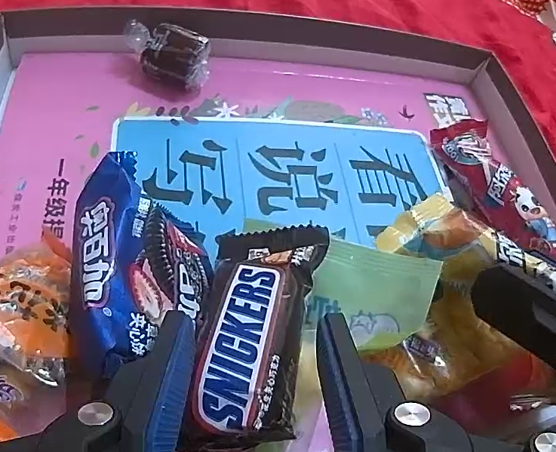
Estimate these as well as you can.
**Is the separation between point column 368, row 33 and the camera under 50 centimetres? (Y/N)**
Y

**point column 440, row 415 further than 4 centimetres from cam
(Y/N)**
Y

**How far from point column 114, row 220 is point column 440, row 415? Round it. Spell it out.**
ten centimetres

